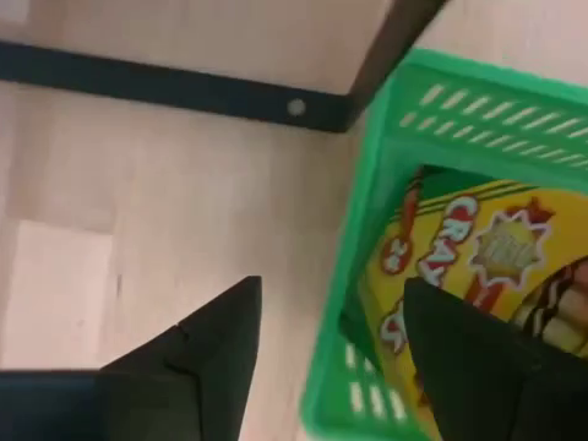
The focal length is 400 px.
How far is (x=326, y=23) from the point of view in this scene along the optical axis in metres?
0.157

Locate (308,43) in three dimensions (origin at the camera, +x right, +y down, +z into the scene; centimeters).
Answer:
(0.6, -7.1, 15.8)

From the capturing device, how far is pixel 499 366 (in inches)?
2.58

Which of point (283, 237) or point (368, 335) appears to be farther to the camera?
point (283, 237)

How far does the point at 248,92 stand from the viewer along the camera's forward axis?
159mm

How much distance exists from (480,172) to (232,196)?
0.337 ft

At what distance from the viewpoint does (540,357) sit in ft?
0.205

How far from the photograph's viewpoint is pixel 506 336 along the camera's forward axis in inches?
2.74

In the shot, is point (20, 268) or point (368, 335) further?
point (20, 268)

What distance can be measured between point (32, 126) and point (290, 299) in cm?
12.7

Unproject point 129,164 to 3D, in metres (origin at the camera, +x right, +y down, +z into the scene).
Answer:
(-0.067, -0.023, 0.164)

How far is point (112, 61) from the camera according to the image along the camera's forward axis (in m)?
0.160

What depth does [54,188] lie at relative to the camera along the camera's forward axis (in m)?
0.165

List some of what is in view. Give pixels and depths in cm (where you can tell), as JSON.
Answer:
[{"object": "yellow crayon box", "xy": [502, 259]}, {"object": "green bin", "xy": [502, 116], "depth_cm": 12.9}]

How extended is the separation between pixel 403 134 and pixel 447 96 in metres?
0.033

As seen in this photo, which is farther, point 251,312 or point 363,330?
point 363,330

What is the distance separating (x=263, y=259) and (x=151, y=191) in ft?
0.177

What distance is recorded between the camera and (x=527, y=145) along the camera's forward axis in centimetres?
14.4
